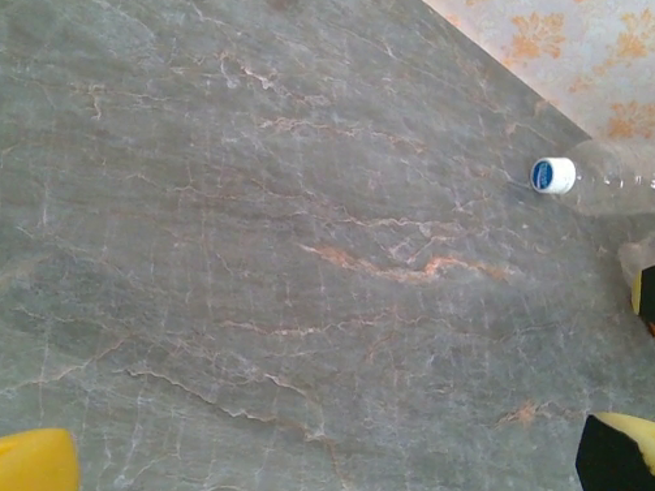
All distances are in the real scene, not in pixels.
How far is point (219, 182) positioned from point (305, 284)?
7.4cm

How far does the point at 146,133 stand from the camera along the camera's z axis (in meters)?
0.272

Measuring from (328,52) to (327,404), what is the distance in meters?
0.252

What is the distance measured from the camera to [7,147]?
0.231 meters

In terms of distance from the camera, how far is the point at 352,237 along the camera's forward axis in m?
0.317

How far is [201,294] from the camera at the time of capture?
251mm

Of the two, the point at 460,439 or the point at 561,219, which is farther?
the point at 561,219

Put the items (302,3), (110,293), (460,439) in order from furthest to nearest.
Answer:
(302,3)
(460,439)
(110,293)

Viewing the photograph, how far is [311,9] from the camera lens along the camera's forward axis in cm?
39.0

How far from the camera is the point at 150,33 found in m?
0.300

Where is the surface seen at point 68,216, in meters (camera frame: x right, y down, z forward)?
(-0.119, -0.013, 0.233)

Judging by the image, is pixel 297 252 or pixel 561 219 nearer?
pixel 297 252

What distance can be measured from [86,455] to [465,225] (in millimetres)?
285

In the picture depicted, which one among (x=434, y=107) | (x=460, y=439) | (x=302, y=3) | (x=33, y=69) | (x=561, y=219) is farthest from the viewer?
(x=561, y=219)

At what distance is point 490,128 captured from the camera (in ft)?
1.482

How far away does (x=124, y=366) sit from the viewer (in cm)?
21.9

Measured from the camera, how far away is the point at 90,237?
234mm

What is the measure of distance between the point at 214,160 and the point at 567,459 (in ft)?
0.969

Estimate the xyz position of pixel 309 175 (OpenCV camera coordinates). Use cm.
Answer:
(-1.1, -4.4, 32.0)

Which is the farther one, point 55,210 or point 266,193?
point 266,193

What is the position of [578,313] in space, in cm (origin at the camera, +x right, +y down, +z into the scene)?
(20.0, 5.4, 40.9)

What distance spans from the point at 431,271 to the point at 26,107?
0.820 ft

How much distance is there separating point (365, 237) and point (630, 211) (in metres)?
0.286
